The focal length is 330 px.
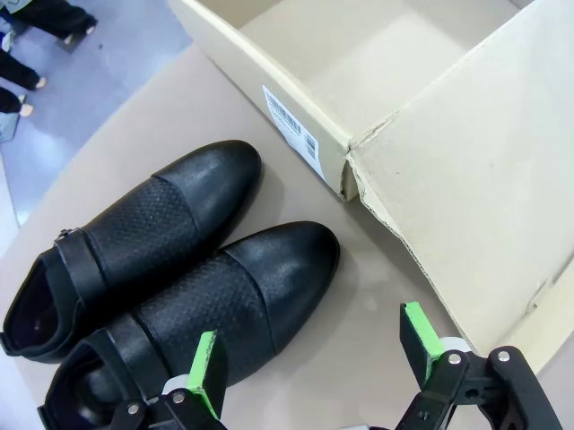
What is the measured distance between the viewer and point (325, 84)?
0.893ft

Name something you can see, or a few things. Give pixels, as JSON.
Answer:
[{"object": "barcode label", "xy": [295, 134]}]

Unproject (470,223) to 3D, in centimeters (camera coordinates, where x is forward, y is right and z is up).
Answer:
(16.3, 10.2, -0.2)

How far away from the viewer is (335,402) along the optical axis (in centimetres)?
23.3

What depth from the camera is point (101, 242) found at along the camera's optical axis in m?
0.203

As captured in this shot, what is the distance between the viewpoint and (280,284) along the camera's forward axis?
0.710 ft

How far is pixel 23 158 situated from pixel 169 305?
217.3cm

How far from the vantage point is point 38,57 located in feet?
5.629

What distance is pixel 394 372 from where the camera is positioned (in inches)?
9.05

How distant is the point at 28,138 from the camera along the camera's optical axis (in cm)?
158.7

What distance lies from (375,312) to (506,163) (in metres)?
0.145

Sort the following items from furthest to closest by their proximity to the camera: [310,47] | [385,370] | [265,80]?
[310,47]
[385,370]
[265,80]

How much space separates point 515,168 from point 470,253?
6.0 centimetres

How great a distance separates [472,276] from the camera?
177 mm

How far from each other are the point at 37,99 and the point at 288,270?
237.5 cm

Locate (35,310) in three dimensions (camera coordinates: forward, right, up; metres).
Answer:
(0.187, -0.192, -0.068)

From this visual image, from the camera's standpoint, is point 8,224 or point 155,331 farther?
point 8,224

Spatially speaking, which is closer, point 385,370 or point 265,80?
point 265,80
